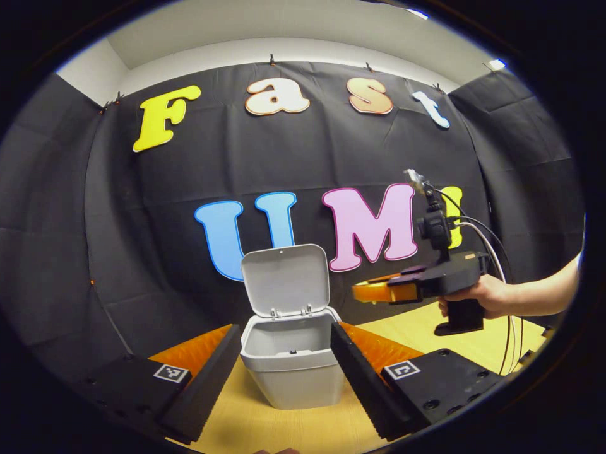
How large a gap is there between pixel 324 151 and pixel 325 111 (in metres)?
0.200

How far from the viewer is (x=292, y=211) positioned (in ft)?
2.094

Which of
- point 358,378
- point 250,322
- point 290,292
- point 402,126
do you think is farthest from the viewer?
point 402,126

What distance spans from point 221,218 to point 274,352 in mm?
503

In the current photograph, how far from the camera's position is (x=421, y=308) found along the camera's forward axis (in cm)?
78.0

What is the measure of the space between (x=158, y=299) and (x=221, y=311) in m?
0.261

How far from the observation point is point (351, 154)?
2.131ft

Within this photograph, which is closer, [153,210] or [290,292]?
[290,292]

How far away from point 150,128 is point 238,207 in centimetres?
55.2

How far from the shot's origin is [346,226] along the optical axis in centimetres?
66.0

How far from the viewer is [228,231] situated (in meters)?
0.614

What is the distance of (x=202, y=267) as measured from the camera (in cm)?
62.0

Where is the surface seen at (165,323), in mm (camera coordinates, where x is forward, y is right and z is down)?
(582, -542, 443)

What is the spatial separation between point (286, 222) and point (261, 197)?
12.3cm

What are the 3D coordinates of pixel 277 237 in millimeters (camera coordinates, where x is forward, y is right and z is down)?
(636, -81, 37)

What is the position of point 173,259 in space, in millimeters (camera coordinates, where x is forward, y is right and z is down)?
(601, -457, 129)

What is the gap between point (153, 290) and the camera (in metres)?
0.582

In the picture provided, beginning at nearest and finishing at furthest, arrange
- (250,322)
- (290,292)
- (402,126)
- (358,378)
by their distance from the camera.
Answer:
(358,378)
(250,322)
(290,292)
(402,126)

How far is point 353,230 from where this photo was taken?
26.12 inches

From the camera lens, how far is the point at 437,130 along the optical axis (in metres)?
0.688

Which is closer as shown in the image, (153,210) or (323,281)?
(323,281)

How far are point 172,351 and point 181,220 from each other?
2.035 ft
